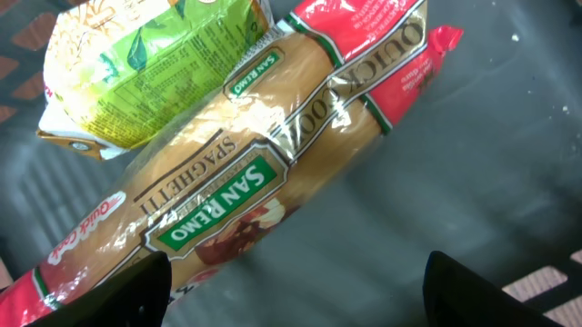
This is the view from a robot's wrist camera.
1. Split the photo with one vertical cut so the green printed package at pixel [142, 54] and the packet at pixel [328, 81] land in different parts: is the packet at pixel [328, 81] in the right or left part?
right
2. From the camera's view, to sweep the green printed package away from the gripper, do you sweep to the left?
yes
